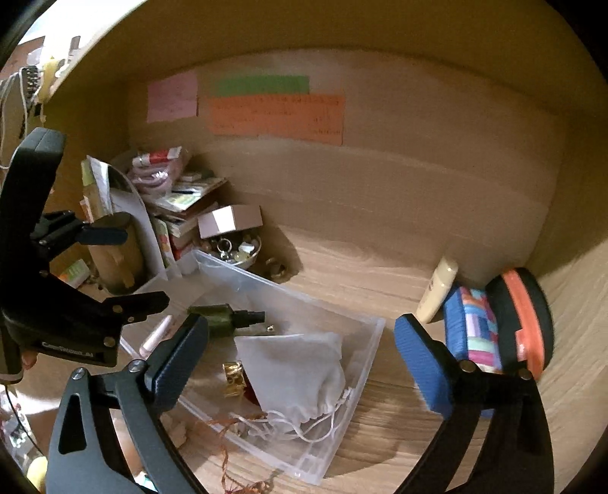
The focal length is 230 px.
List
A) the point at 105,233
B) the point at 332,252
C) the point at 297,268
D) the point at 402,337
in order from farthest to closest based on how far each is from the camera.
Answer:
the point at 297,268
the point at 332,252
the point at 105,233
the point at 402,337

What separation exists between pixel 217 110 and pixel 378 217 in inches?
11.47

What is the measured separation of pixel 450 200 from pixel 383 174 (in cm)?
9.5

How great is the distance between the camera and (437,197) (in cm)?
25.9

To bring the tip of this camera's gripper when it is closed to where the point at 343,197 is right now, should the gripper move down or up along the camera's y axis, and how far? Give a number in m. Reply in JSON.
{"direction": "up", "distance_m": 0.112}

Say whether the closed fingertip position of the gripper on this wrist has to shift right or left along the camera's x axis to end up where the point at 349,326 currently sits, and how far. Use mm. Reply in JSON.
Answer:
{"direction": "right", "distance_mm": 51}

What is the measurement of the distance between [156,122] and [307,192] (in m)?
0.336

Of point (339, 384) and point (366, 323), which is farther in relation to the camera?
point (366, 323)

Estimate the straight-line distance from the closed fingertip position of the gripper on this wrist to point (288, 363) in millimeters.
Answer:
90

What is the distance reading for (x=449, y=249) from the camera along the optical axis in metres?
0.284

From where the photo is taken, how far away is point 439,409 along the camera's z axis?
0.057 m

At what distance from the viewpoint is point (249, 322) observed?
268mm

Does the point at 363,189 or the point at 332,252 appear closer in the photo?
the point at 363,189

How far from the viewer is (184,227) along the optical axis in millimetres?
314

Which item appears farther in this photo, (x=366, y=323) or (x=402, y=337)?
(x=366, y=323)

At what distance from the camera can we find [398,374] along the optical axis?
240 millimetres

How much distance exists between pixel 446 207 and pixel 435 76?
169mm

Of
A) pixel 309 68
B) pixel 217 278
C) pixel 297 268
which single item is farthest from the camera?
pixel 297 268

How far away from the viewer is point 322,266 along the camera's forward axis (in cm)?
37.8

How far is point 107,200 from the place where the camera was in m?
0.219

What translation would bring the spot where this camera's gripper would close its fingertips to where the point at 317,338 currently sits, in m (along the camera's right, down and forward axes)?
(0.017, 0.053, 0.106)

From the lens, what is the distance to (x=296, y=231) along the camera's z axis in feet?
1.190

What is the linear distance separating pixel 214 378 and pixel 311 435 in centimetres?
12.4

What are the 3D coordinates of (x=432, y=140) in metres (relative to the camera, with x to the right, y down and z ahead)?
(0.158, -0.135, 0.226)

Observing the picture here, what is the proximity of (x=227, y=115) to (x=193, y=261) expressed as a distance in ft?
0.734

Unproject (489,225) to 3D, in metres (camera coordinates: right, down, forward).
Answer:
(0.257, -0.037, 0.242)

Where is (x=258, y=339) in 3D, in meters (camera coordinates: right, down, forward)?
(-0.042, 0.088, 0.222)
